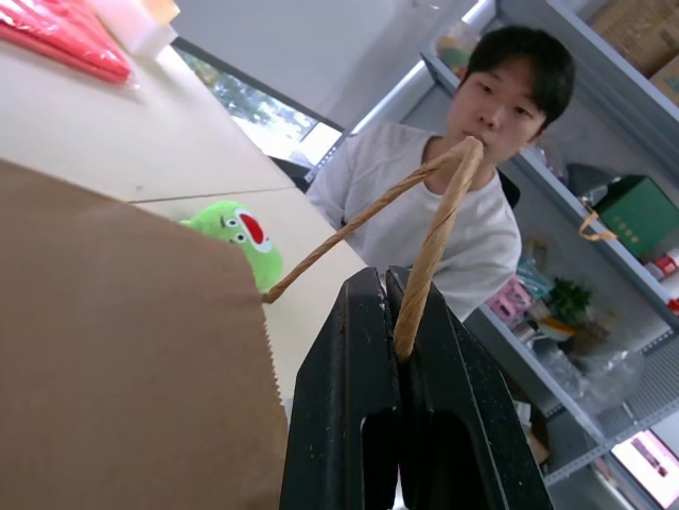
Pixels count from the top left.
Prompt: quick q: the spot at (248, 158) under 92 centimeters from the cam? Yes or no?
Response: yes

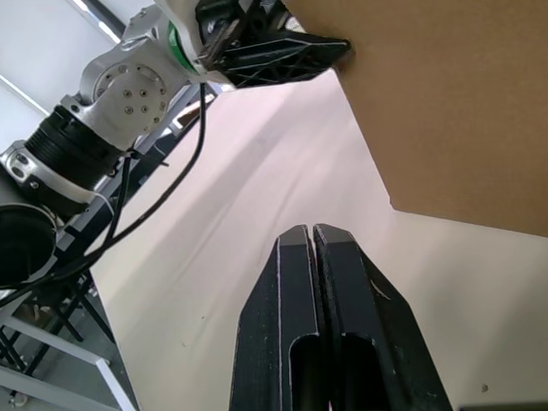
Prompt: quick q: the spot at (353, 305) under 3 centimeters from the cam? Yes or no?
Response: no

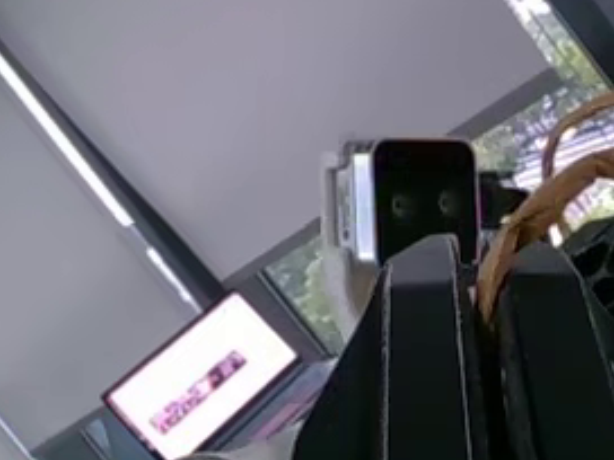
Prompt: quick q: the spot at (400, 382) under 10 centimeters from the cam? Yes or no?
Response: yes

